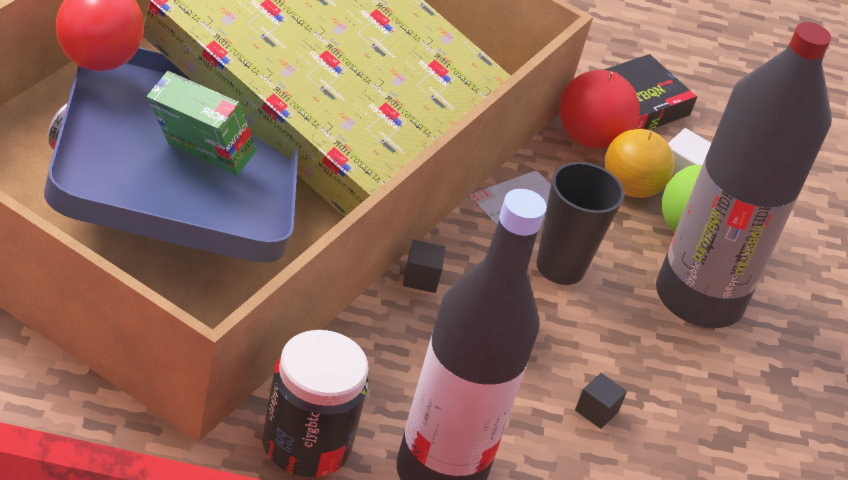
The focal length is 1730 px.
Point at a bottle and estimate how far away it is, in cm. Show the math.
Pixel: (476, 356)
Edge pixels: (435, 326), (530, 353)
Apparent span = sqrt((530 - 435)**2 + (353 - 326)**2) = 99 px
Physical span ~ 7.4 cm
Distance = focal length * physical span / apparent span = 1730 * 7.4 / 99 = 129.3 cm
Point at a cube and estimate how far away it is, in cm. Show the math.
Pixel: (424, 266)
Edge pixels: (419, 289), (429, 243)
Apparent span = sqrt((429 - 419)**2 + (289 - 243)**2) = 47 px
Physical span ~ 4.2 cm
Distance = focal length * physical span / apparent span = 1730 * 4.2 / 47 = 154.6 cm
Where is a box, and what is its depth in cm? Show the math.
Pixel: (202, 122)
Edge pixels: (147, 97), (255, 147)
Apparent span = sqrt((255 - 147)**2 + (147 - 97)**2) = 119 px
Physical span ~ 10.4 cm
Distance = focal length * physical span / apparent span = 1730 * 10.4 / 119 = 151.2 cm
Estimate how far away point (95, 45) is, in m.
1.540
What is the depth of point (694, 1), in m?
1.988
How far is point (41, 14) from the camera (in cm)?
161.0
